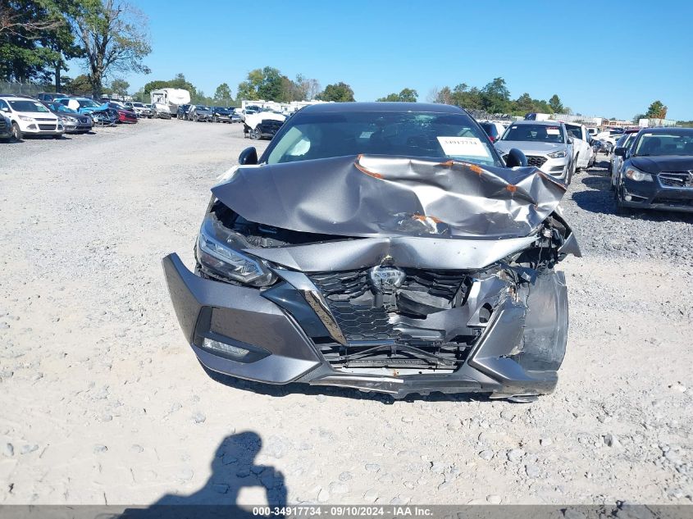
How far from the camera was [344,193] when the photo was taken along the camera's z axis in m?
2.99

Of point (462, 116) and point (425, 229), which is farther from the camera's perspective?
point (462, 116)

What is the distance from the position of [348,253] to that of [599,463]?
1.62 m

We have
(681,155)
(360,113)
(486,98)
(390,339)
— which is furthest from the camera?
(486,98)

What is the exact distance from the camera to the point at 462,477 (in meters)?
2.59

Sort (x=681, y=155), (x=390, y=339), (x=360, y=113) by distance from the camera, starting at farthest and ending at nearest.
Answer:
(x=681, y=155)
(x=360, y=113)
(x=390, y=339)

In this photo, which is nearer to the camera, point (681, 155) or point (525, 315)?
point (525, 315)

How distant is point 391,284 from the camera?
8.97ft

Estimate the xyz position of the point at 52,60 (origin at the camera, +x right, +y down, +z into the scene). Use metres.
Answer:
(-24.84, -16.81, 46.09)

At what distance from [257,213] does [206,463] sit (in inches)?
49.8

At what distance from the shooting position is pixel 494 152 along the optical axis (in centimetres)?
434

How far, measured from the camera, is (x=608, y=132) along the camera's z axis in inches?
1457

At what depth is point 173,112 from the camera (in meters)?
58.2

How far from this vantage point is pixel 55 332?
3865mm

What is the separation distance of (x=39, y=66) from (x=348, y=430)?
55.7 metres

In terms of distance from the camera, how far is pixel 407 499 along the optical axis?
2426mm

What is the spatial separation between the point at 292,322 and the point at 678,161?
845 centimetres

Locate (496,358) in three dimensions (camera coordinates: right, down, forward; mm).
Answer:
(754, 498, 2744)

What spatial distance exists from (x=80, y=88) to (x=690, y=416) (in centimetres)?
6934

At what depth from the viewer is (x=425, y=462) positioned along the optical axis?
2.69 meters

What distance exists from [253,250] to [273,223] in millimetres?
172

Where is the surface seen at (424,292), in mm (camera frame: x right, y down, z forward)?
(407, 171, 2855)

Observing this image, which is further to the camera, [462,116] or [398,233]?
[462,116]
